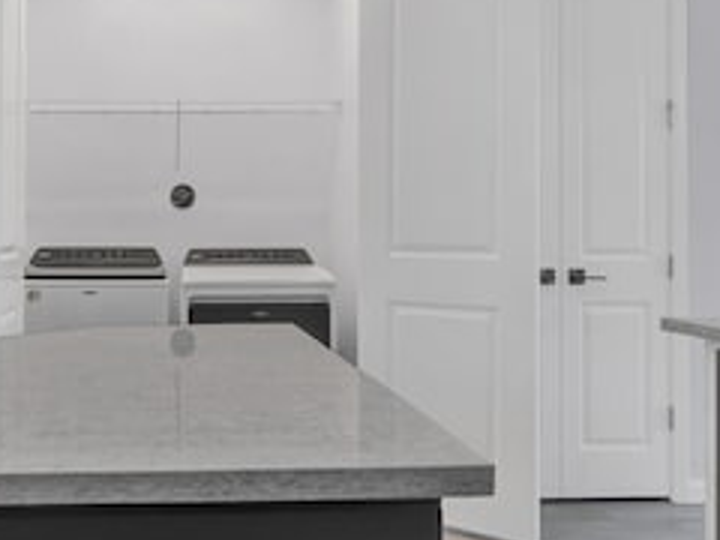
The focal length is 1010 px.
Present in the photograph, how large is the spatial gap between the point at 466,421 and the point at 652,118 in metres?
1.37

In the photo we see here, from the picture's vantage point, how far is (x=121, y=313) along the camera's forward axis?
172 inches

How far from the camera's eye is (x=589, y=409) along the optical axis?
160 inches

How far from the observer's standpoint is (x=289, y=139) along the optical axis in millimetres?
5015

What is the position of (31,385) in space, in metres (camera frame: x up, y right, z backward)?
(-0.15, -0.43, -1.29)

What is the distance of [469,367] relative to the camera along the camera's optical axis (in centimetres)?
359

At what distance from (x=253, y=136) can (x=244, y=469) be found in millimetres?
4211

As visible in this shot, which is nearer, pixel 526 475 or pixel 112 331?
pixel 112 331

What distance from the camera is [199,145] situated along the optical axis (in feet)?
16.2

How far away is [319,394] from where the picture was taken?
1.26 meters

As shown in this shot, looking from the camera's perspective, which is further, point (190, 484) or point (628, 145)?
point (628, 145)

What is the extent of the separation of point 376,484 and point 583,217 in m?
3.24

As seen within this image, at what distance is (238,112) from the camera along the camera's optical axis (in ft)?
16.2

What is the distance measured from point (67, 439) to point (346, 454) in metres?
0.27

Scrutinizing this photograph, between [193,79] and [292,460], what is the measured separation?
4.22m

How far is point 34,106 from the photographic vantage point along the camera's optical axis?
4.75 metres

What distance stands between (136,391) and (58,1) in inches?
157

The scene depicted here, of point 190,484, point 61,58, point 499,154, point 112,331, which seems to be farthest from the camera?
point 61,58

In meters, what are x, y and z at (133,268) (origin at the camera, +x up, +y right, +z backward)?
(0.01, -1.02, -4.45)

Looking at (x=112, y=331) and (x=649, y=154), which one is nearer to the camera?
(x=112, y=331)

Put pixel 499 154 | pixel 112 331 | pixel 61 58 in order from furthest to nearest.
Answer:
pixel 61 58 > pixel 499 154 > pixel 112 331

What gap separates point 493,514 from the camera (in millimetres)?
3590

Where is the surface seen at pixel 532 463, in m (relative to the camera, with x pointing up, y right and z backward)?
(-0.63, 0.54, -3.47)
